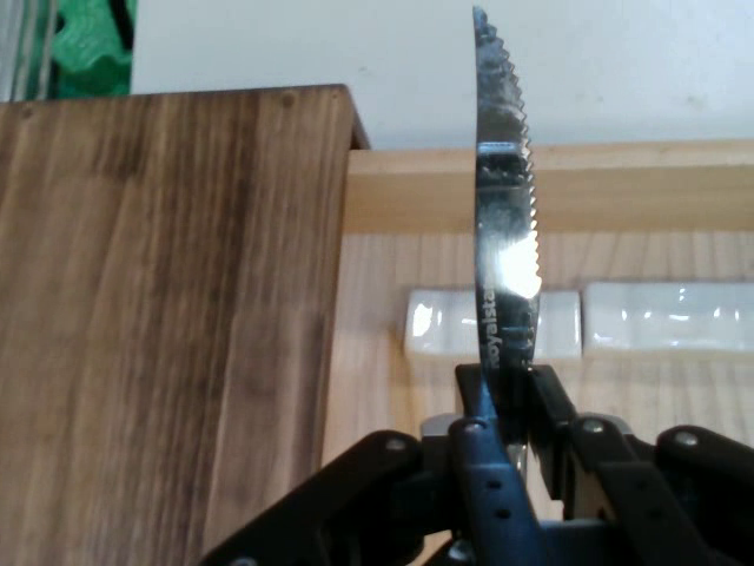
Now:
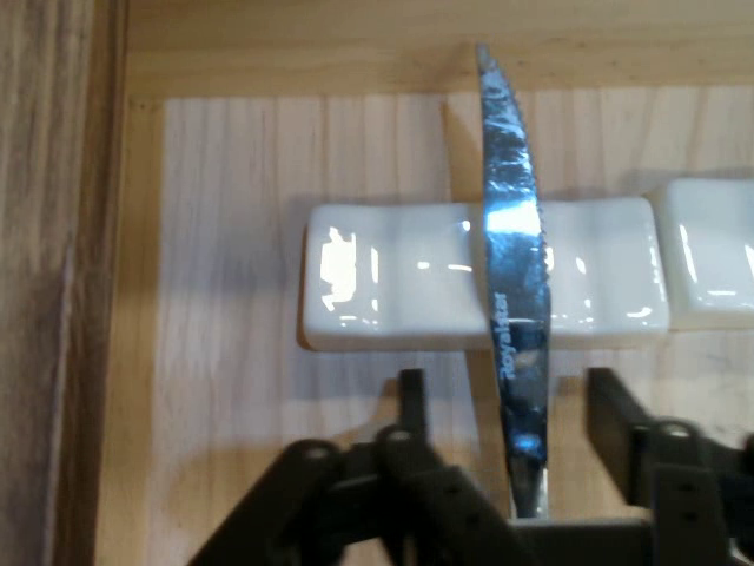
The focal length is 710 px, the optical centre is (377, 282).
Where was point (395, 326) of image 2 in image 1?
[448, 350]
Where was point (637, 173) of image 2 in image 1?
[580, 278]
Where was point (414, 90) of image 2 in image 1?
[465, 232]
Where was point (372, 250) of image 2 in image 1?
[439, 312]
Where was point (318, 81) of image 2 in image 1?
[416, 228]
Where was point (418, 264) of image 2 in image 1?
[462, 320]
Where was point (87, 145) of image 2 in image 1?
[331, 272]
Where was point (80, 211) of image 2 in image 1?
[329, 295]
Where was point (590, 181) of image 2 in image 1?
[555, 281]
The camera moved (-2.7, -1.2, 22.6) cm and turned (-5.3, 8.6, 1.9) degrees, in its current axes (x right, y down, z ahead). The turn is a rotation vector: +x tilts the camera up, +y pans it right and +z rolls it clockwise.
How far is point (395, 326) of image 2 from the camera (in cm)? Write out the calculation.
Match in image 1: (448, 350)
Lens distortion: small
Corrected for the turn = (448, 350) rotated by (5.3, -8.6, -1.9) degrees = (342, 283)
Disparity in x = 342 - 395 = -53 px
Pixels from centre = 342 - 377 = -35 px
Depth = (focal length · move right - pixels from centre · move ahead) / disparity = (710 · (-2.7) - (-35) · 22.6) / (-53) = (-1917 - (-791)) / (-53) = -1126 / (-53) = 21.2 cm
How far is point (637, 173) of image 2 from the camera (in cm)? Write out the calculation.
Match in image 1: (580, 278)
Lens distortion: small
Corrected for the turn = (580, 278) rotated by (5.3, -8.6, -1.9) degrees = (468, 208)
Disparity in x = 468 - 637 = -169 px
Pixels from centre = 468 - 377 = 91 px
Depth = (focal length · move right - pixels from centre · move ahead) / disparity = (710 · (-2.7) - 91 · 22.6) / (-169) = (-1917 - 2056.6) / (-169) = -3973.6 / (-169) = 23.5 cm
